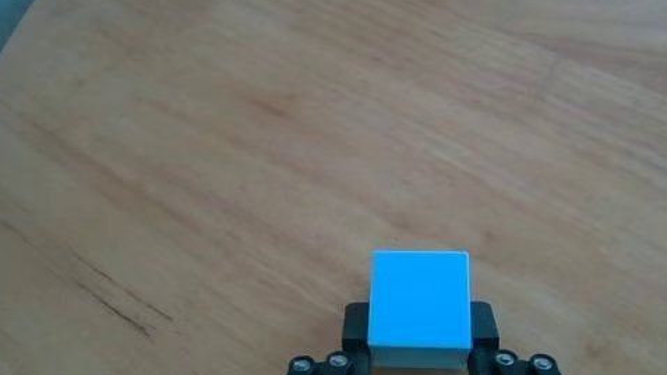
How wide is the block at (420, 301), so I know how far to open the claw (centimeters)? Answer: 3.0
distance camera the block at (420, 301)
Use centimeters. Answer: 16.5
